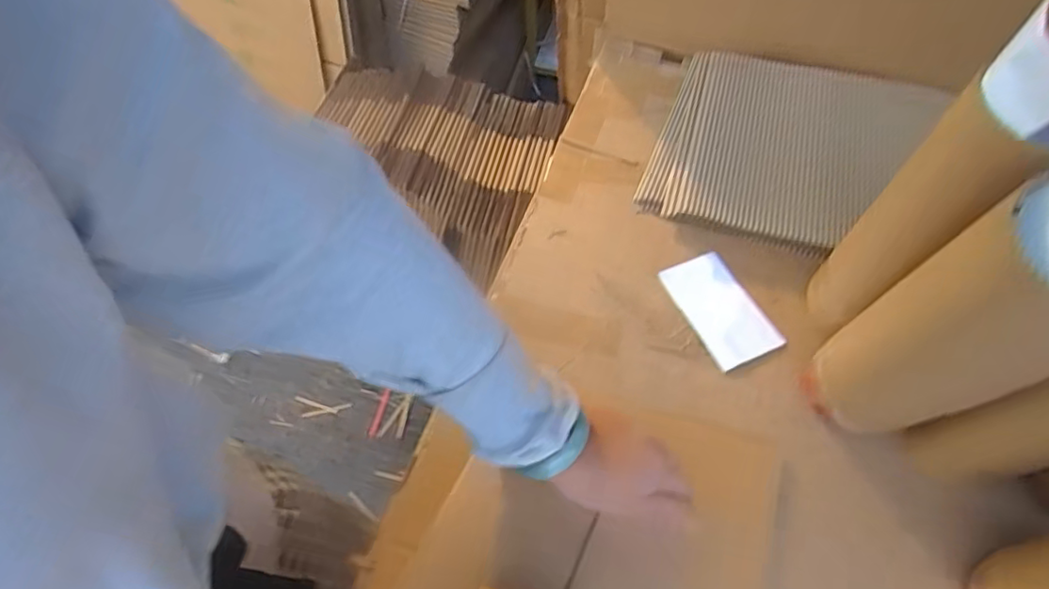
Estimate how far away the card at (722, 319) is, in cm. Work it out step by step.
Opposite edges: (686, 261), (755, 359)
True span ≈ 12.5 cm
Span in the image = √((755 − 686)² + (359 − 261)²) = 120 px
Focal length ≈ 600 px
Depth = focal length × true span ÷ span in the image = 600 × 12.5 ÷ 120 = 62.5 cm
